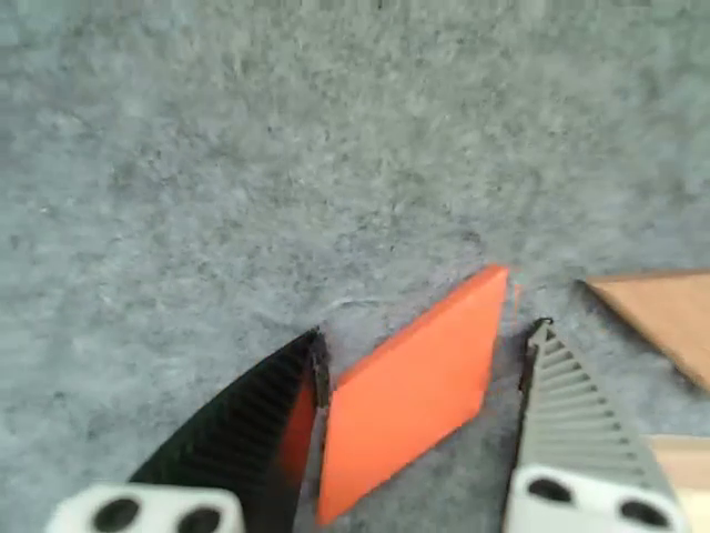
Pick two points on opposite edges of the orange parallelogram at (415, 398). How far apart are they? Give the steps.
Real size ~ 2.6 cm
Edge pixels: (377, 347), (444, 436)
Apparent size = sqrt((444 - 377)**2 + (436 - 347)**2) = 111 px
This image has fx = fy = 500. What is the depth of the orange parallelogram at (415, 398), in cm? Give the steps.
Distance from the camera = focal length * real size / apparent size = 500 * 2.6 / 111 = 11.7 cm
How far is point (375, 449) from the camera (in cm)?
11.7
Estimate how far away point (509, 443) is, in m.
0.128
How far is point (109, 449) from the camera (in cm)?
12.3
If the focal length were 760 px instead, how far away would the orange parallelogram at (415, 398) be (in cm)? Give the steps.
Distance from the camera = focal length * real size / apparent size = 760 * 2.6 / 111 = 17.8 cm
